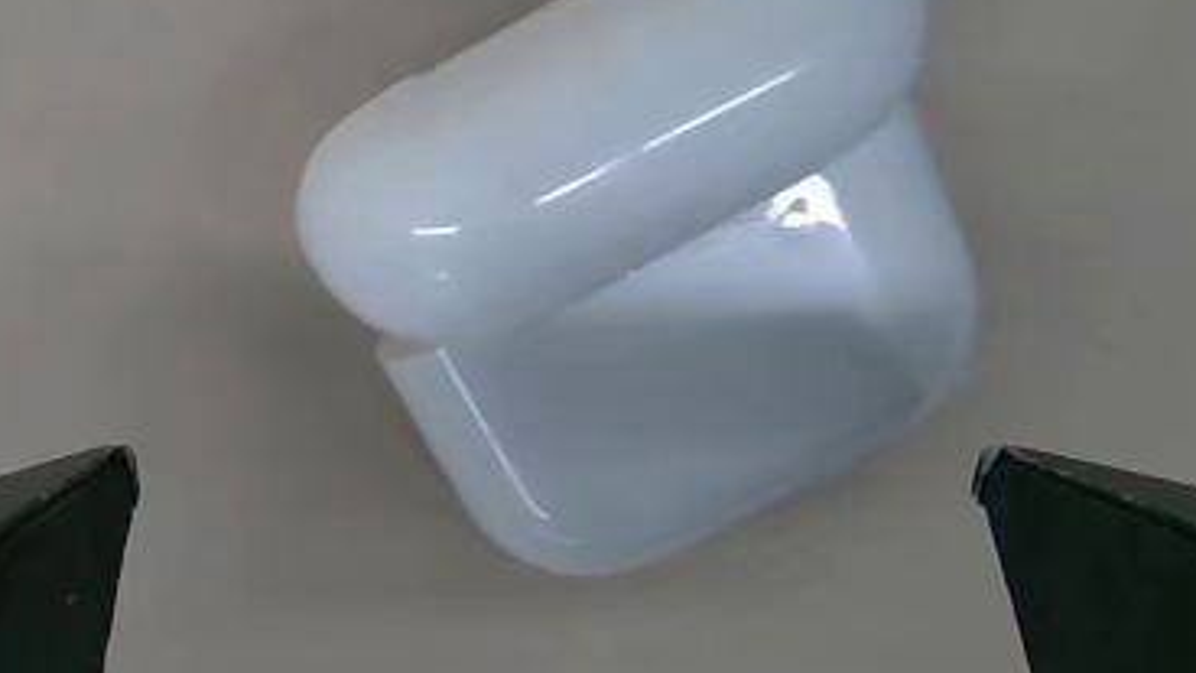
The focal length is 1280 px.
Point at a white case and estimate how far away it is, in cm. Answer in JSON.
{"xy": [648, 281], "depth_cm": 10.0}
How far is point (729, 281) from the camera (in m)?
0.101
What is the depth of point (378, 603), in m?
0.112
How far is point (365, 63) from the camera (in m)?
0.110
